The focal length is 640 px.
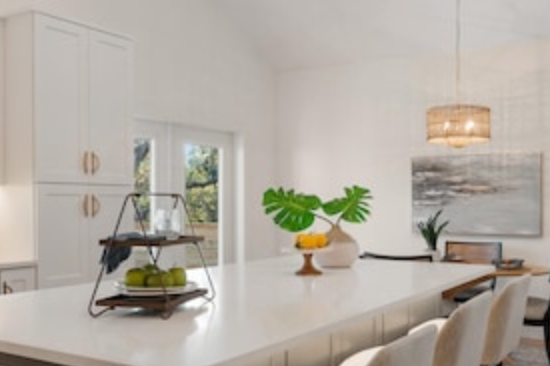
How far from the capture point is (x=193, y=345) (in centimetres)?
154

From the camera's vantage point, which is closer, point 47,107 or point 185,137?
point 47,107

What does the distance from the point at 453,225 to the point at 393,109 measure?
52.0 inches

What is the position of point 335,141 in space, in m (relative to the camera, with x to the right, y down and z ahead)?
(0.65, -0.43, 6.72)

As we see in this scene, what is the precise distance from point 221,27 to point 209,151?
1.18 meters

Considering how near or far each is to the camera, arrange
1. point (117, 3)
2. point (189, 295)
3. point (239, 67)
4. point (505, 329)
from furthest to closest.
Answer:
point (239, 67) > point (117, 3) > point (505, 329) > point (189, 295)

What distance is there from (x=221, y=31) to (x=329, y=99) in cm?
129

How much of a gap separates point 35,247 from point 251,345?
2.94 meters

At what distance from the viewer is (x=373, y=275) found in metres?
2.94

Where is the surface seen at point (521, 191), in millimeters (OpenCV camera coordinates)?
(2215, 72, 5568)

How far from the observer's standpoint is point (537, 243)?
5.49 m

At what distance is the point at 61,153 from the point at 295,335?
309cm

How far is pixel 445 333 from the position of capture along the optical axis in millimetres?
1986

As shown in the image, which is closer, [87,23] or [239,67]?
[87,23]

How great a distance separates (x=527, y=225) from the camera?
18.1ft

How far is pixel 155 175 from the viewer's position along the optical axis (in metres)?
5.66

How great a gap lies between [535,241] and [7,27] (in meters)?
4.41

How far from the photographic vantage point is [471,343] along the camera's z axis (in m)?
2.10

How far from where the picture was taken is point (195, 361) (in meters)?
1.38

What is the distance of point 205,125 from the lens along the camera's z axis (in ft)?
20.1

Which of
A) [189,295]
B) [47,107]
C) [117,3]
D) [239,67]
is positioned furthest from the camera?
[239,67]

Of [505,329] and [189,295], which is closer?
[189,295]

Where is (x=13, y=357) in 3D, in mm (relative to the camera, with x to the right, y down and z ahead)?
(-662, 450, 1699)
